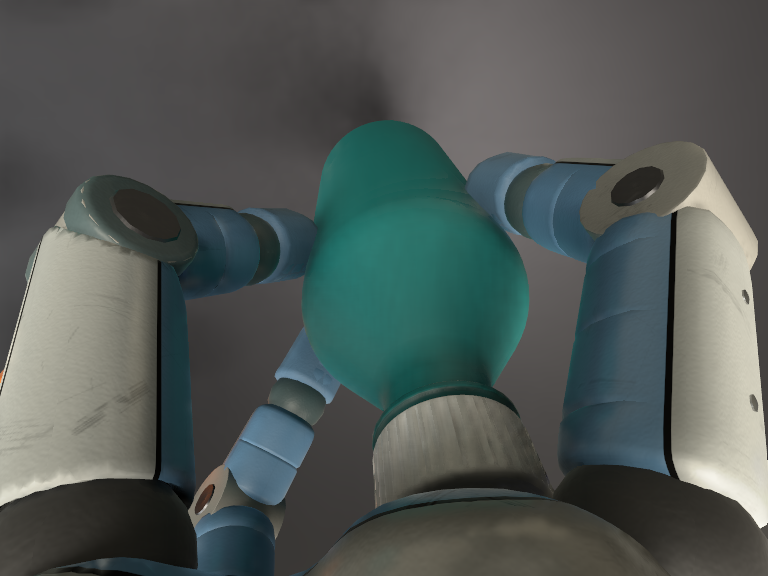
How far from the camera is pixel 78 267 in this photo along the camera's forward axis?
2.56 inches

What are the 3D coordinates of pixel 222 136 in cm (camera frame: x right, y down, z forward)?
(-9.8, -9.2, 27.1)

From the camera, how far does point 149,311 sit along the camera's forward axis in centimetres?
6.5

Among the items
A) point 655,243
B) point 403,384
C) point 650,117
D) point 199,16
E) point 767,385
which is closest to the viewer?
point 655,243

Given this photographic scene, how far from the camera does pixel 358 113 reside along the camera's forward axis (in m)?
0.267

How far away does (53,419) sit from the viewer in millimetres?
49

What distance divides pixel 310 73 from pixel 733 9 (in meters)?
0.238

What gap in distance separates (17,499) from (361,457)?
16.17 inches

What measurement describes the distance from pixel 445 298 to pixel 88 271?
0.218 ft

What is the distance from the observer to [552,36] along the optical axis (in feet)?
0.821

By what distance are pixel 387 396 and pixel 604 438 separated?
0.049m

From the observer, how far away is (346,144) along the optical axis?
7.49 inches

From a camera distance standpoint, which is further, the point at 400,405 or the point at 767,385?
the point at 767,385

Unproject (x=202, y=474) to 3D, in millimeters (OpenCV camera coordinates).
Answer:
(-178, 183, 436)

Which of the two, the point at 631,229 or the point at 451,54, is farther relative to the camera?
the point at 451,54

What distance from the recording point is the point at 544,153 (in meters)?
0.285

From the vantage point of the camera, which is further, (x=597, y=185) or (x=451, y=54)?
(x=451, y=54)

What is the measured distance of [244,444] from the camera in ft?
0.436

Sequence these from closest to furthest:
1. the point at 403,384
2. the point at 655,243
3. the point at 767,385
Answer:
the point at 655,243 < the point at 403,384 < the point at 767,385

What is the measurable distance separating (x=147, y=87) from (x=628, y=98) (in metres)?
0.284

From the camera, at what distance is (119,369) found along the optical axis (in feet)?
0.183

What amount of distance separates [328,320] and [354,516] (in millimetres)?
443

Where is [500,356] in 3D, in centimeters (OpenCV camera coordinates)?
(2.8, 1.6, 10.5)
